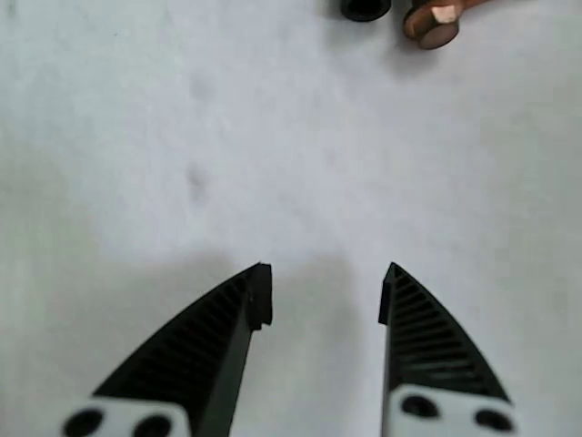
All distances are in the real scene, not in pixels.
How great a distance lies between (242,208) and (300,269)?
0.101ft

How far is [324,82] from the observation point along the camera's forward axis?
0.506 ft

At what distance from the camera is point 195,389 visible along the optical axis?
3.25 inches

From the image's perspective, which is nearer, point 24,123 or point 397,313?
point 397,313

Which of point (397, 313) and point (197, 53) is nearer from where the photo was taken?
point (397, 313)

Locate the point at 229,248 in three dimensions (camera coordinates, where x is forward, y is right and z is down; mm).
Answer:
(148, -22, 11)

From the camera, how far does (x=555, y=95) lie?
149mm

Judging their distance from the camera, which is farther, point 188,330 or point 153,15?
point 153,15

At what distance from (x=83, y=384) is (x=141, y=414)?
0.09m

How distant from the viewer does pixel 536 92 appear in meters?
0.15

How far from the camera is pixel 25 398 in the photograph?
146mm

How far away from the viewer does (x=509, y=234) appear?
0.472ft

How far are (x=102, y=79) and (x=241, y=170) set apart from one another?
66 millimetres

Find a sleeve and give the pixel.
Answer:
(366,8)

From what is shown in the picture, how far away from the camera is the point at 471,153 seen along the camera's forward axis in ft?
0.48

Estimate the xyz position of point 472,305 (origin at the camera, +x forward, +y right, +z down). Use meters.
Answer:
(0.141, 0.062, 0.030)

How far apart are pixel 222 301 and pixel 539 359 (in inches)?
4.24

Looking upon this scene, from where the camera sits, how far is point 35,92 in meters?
0.16
